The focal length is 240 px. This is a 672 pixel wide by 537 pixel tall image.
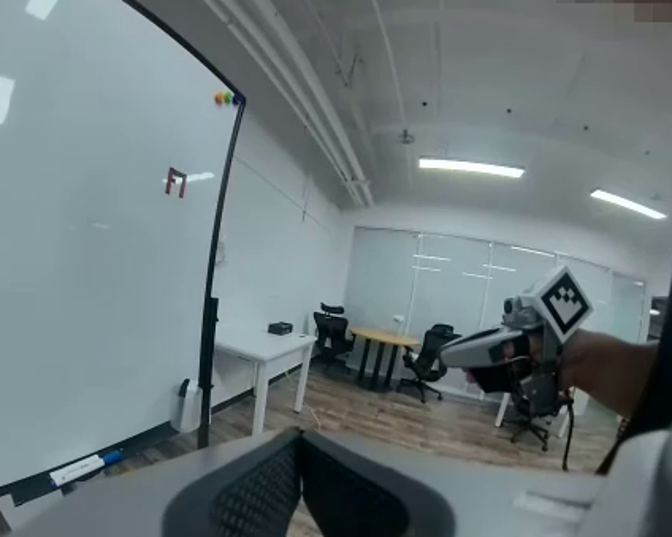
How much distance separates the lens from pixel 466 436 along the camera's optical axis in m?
2.075

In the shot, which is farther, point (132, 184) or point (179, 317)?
point (179, 317)

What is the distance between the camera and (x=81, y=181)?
0.248 meters

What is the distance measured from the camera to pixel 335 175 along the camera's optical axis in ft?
13.154

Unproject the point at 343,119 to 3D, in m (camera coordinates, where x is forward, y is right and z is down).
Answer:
(3.115, 0.149, -2.018)

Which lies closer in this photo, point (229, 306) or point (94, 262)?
point (94, 262)

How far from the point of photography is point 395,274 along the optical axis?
13.042 ft

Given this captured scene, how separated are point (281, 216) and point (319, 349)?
6.878 feet

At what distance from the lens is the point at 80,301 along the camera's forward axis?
250 mm

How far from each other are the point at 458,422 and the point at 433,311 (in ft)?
5.642

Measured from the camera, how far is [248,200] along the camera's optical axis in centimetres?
195.7

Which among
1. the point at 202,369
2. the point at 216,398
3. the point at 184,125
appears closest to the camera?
the point at 184,125

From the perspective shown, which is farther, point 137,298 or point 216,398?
point 216,398

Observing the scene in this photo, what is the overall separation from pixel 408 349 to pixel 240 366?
2.326 metres

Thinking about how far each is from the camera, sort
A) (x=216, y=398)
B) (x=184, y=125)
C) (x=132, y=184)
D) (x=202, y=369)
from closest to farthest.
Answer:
1. (x=132, y=184)
2. (x=184, y=125)
3. (x=202, y=369)
4. (x=216, y=398)

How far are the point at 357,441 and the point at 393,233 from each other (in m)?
4.178

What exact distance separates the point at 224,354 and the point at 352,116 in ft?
10.521

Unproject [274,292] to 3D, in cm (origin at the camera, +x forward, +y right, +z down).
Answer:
(248.0, -64.5, 24.5)

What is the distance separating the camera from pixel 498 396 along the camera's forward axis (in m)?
3.111

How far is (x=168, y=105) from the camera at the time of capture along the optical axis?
15.23 inches

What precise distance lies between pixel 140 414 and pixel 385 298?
12.502ft

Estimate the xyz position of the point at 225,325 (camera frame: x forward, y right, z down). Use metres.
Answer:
(1.771, -0.894, 0.452)

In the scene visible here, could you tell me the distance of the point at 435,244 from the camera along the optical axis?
3.900 m
